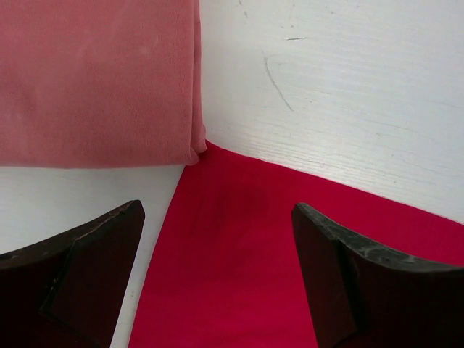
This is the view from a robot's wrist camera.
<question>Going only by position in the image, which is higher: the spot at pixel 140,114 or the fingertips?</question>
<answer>the spot at pixel 140,114</answer>
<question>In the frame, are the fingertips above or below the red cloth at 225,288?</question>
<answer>above</answer>
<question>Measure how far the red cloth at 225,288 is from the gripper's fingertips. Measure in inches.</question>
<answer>3.2 in</answer>
